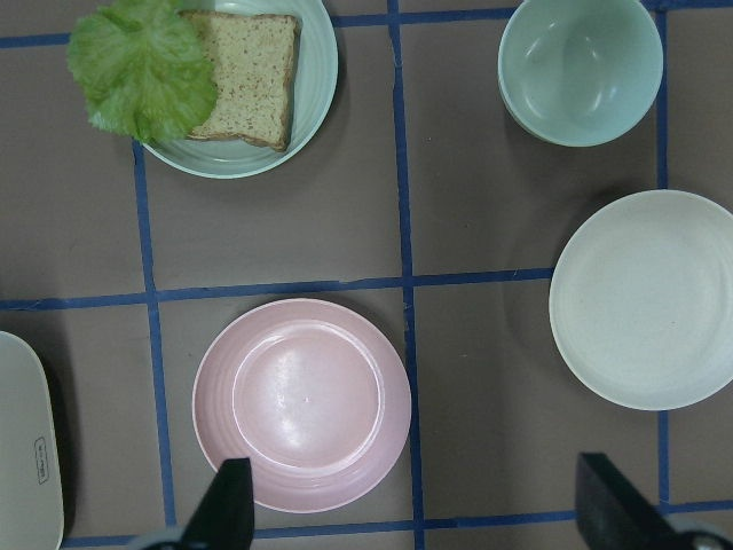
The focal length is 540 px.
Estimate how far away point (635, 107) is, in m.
0.455
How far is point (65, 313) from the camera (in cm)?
51.4
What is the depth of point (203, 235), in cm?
50.4
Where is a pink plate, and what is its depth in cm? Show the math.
Pixel: (300, 403)
Opposite edges: (219, 335), (387, 473)
Size in the image = √((387 - 219)² + (473 - 335)²) = 217 px
True size ≈ 21.0 cm
Depth = focal length × true size / size in the image = 540 × 21.0 / 217 = 52.3 cm
